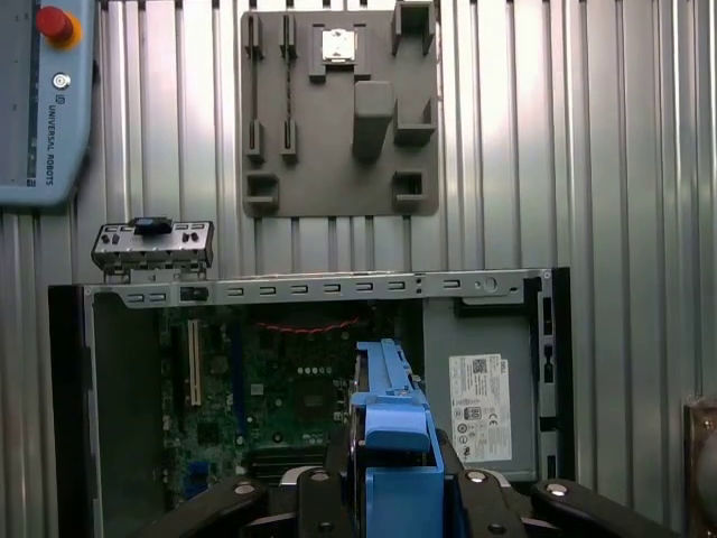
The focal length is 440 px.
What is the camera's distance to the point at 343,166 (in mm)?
467

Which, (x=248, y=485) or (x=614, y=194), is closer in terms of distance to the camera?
(x=248, y=485)

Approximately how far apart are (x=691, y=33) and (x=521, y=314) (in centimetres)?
41.4

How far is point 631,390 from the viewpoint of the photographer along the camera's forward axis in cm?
47.7

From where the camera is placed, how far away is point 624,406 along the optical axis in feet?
1.566

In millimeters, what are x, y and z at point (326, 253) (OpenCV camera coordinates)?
(-34, -22, 472)

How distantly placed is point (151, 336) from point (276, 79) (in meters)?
0.293

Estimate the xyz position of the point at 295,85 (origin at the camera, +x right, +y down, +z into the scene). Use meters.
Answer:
(-0.067, -0.199, 0.464)

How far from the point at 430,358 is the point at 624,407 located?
29.8cm

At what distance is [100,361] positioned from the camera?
314 millimetres

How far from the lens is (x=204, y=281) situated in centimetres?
30.2

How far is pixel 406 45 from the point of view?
466mm

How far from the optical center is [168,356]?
455 mm

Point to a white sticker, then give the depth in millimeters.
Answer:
(481,392), 318 millimeters

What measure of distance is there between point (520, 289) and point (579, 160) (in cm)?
25.2

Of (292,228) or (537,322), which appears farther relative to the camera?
(292,228)

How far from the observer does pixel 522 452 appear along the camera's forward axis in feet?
1.045

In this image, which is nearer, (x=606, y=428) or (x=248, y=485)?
(x=248, y=485)
